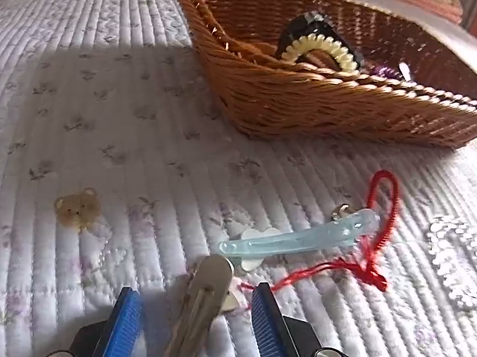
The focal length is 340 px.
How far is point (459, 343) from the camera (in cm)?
12.7
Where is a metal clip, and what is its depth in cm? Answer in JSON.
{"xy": [209, 288], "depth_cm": 12.4}
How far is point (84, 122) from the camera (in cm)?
18.9
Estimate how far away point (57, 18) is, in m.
0.303
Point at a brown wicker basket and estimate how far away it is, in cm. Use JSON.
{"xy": [236, 19], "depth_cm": 26.6}
